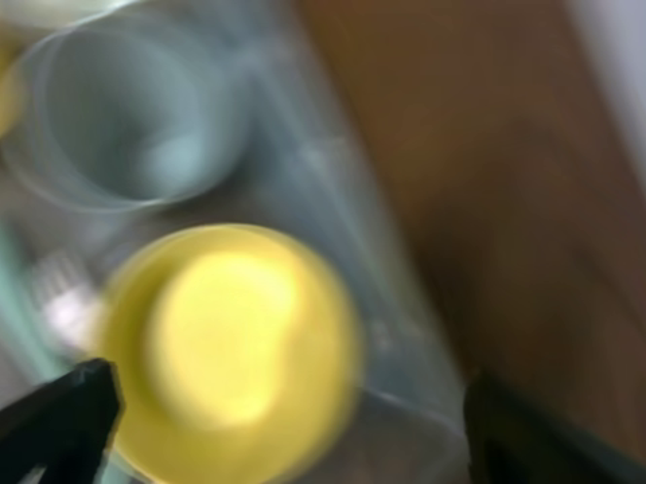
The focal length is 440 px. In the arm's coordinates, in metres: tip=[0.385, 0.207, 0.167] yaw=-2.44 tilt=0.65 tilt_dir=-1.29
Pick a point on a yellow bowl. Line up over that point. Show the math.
Yellow bowl: at (202, 422)
Where the gripper would land: (205, 347)
Gap right in the image ≈ 0.000 m
Gap up in the image ≈ -0.038 m
Image right, in the arm's axes = (cos(yaw), sin(yaw)) = (cos(-2.44), sin(-2.44)) = (-0.764, -0.645)
Image up, in the arm's axes = (-sin(yaw), cos(yaw)) = (0.645, -0.764)
Move = gap right · image right + gap up · image up = 0.000 · (-0.764, -0.645) + (-0.038) · (0.645, -0.764) = (-0.025, 0.029) m
Target = tip + move = (0.385, 0.207) + (-0.025, 0.029) = (0.360, 0.236) m
Distance to move = √((-0.025)² + 0.029²) = 0.038 m
Lined up already (within 0.02 m)? 0.038 ≥ 0.02, so no
